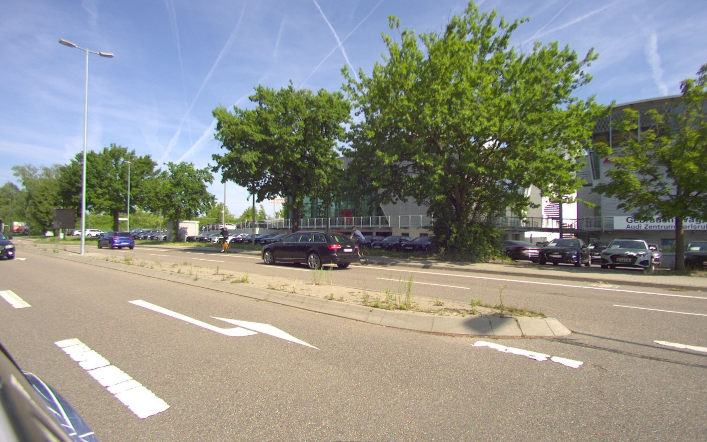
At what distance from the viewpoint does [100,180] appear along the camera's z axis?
49623mm

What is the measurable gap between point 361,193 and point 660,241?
80.0 feet

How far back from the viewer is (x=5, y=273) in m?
12.6

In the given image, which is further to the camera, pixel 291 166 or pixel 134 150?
pixel 134 150

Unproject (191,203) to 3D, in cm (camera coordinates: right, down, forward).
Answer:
(-1649, -166, 3869)

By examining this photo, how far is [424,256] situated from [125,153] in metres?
52.5

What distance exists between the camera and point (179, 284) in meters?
9.32

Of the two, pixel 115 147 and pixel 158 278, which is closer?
pixel 158 278

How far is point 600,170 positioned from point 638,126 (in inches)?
954

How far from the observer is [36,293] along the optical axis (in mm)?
8507

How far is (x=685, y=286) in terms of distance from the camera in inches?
420

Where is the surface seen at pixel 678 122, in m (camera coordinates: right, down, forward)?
(11.89, -3.40, 13.24)

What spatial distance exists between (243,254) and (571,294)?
21.0m

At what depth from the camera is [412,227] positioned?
1584 inches

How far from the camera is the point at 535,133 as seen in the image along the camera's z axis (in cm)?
1392

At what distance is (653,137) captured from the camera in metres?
15.8

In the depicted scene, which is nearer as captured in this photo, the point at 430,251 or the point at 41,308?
the point at 41,308

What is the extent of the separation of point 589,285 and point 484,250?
777cm

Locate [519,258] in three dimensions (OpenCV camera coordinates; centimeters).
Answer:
(1044, 231, 2241)

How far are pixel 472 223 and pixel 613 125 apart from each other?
780 cm

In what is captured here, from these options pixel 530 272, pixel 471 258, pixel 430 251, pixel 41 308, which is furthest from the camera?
pixel 430 251

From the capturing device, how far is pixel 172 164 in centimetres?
4039

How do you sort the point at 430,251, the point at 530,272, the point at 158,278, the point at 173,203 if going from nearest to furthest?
the point at 158,278 → the point at 530,272 → the point at 430,251 → the point at 173,203
